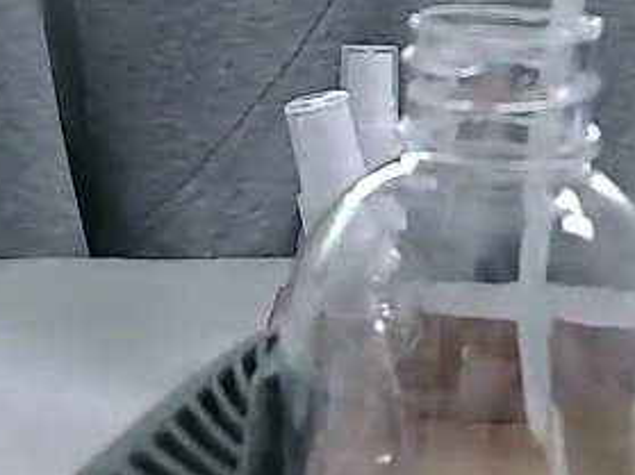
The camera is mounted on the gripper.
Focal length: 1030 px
**Of point (x=208, y=53) and point (x=340, y=271), which sits deeper in the scene? Answer in a sentence.**
That would be point (x=208, y=53).

**Seen from the camera, which is farther off, point (x=58, y=157) or point (x=458, y=287)? Answer in a sentence.**
Point (x=58, y=157) is the farther one.

**Who is nearer to the camera, point (x=442, y=248) or point (x=67, y=251)? Answer in a sentence.**
Point (x=442, y=248) is in front.

**Distance of point (x=444, y=394) from the lens? No need to be exact. Tell me briefly.**
Looks like 10 cm.

**What is the true 3D distance from point (x=442, y=248) to point (x=67, y=251)? No need to be exact. Tell me briefly.**
Approximately 41 cm.

**Determine the distance from point (x=58, y=157) to point (x=340, y=271). No need to be exact. Tell me briefly.**
Approximately 39 cm.

